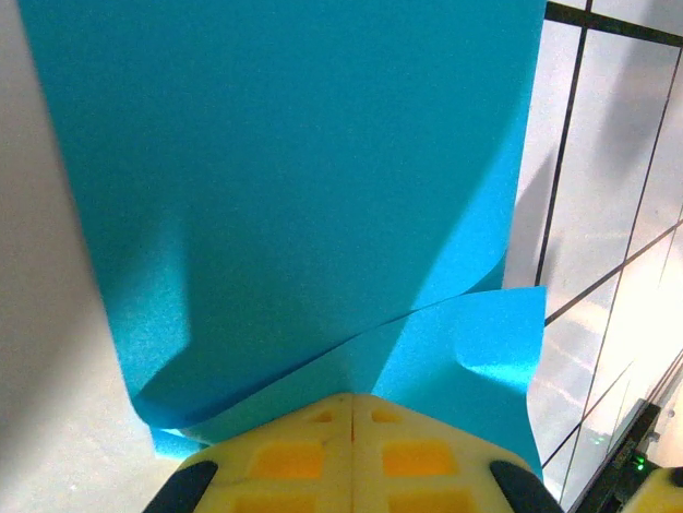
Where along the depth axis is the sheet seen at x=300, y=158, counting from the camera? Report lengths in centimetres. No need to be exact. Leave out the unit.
7
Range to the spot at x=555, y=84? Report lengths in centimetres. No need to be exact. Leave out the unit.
12
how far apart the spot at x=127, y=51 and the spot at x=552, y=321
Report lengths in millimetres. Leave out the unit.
168
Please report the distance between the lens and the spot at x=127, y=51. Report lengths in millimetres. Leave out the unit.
48
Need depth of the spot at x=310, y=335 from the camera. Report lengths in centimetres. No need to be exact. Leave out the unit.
8
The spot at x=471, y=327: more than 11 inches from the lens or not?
No.
